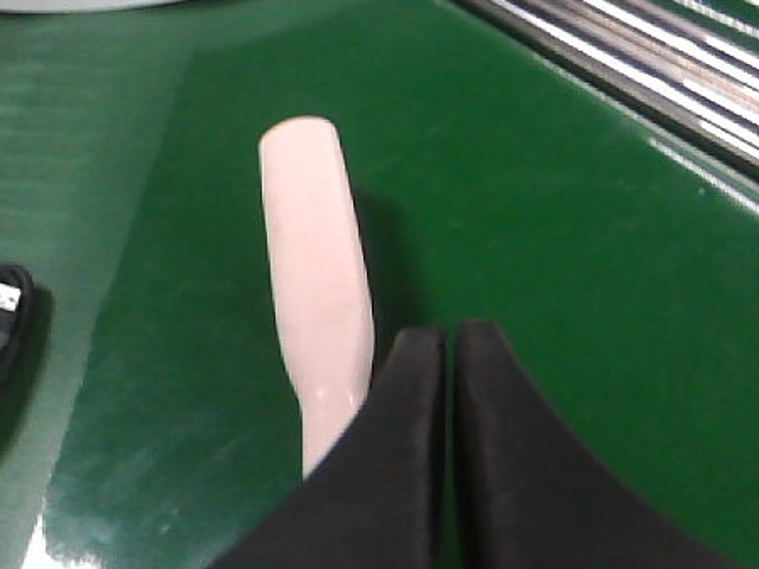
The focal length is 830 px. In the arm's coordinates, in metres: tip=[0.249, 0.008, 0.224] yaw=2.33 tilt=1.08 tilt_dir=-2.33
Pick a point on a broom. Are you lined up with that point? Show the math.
Broom: at (316, 254)
Spot straight below the gripper: below the picture
Offset right in the picture ≈ -0.062 m
Offset up in the picture ≈ 0.141 m
Picture right, in the arm's axes = (cos(yaw), sin(yaw)) = (cos(2.33), sin(2.33)) = (-0.688, 0.725)
Picture up, in the arm's axes = (-sin(yaw), cos(yaw)) = (-0.725, -0.688)
Move = offset right * picture right + offset up * picture up = -0.062 * (-0.688, 0.725) + 0.141 * (-0.725, -0.688) = (-0.060, -0.142) m
New position = tip + move = (0.249, 0.008) + (-0.060, -0.142) = (0.189, -0.134) m
Distance to move = sqrt((-0.060)^2 + (-0.142)^2) = 0.154 m
Lined up (within 0.02 m)? 0.154 >= 0.02, so no
